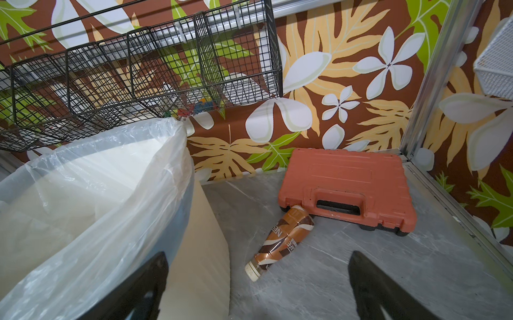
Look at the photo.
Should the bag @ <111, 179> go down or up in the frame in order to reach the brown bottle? down
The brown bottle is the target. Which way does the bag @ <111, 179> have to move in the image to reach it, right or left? right
